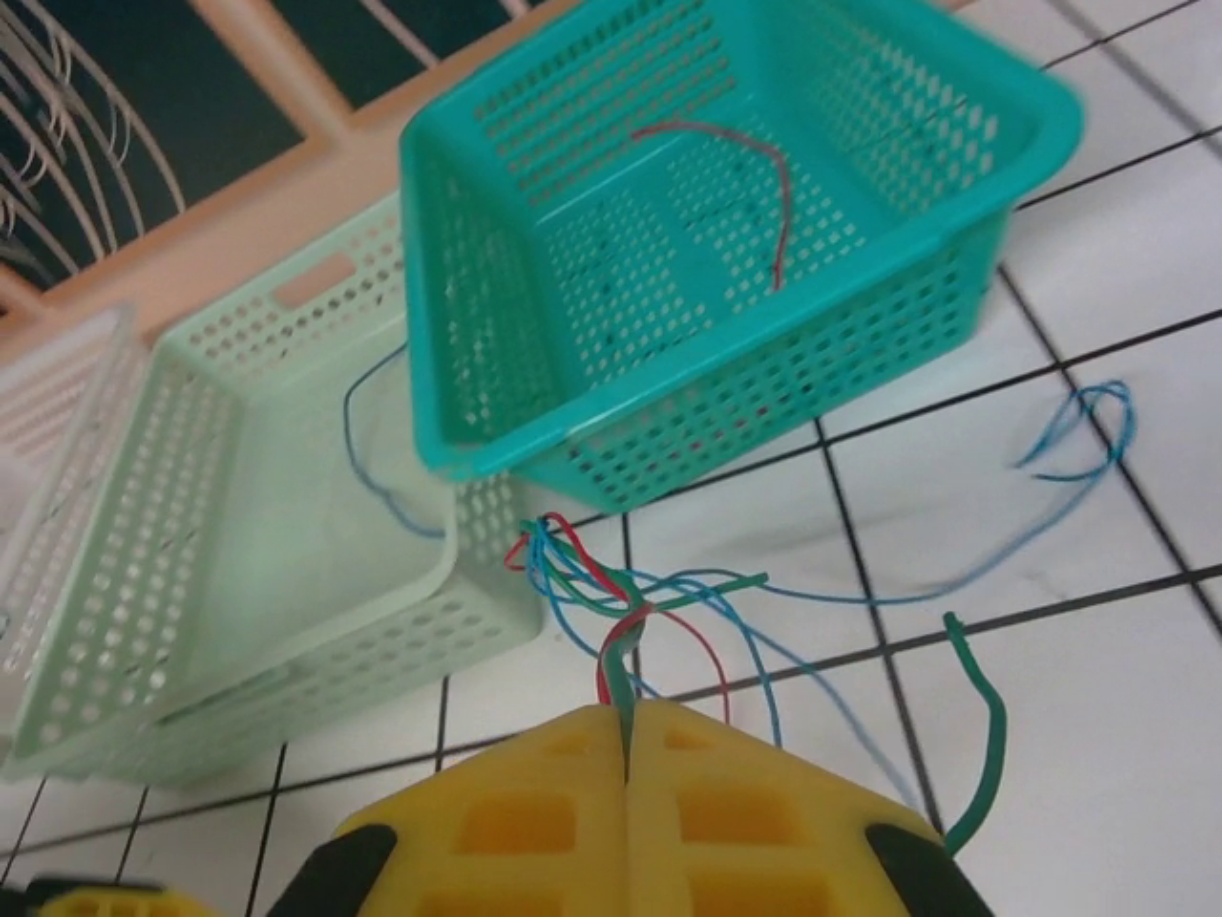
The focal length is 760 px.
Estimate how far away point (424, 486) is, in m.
0.447
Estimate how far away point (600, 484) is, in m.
0.330
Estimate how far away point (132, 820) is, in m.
0.404
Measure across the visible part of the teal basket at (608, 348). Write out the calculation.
Actual span ≈ 27.2 cm
Opposite edges: (407, 255), (995, 255)
Span in pixels = 995 - 407 = 588 px
